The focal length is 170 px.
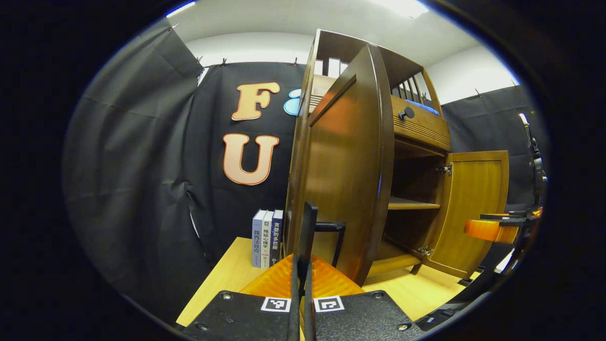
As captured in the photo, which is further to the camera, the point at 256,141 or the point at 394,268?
the point at 256,141

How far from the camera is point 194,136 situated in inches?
10.31

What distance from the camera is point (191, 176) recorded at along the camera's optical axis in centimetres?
25.1

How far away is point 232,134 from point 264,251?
23.5 centimetres

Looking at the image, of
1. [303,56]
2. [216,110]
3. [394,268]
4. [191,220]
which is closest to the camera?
[394,268]

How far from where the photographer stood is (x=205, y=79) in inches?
11.32

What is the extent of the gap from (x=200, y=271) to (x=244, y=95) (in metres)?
0.415

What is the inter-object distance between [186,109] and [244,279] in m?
0.356

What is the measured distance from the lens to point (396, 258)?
0.471 ft

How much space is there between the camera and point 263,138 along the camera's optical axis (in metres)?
0.285

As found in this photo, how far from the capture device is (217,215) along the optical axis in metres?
0.268

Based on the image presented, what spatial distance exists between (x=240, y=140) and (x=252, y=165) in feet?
0.187

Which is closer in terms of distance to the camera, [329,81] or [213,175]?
[329,81]

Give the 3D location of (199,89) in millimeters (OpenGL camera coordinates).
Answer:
(-242, 219, -279)

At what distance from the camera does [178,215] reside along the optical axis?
20.7 cm

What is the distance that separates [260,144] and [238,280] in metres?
0.243

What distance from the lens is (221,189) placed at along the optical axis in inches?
10.68

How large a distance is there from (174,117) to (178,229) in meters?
0.236

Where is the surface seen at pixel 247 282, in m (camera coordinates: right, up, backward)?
(-0.057, -0.128, -0.120)

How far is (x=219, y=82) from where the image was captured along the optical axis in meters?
0.294

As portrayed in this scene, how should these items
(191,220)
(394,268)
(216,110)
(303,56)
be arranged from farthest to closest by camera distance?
(303,56) → (216,110) → (191,220) → (394,268)

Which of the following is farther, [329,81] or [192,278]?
[192,278]

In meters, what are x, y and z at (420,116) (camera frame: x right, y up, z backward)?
(0.126, 0.067, -0.132)
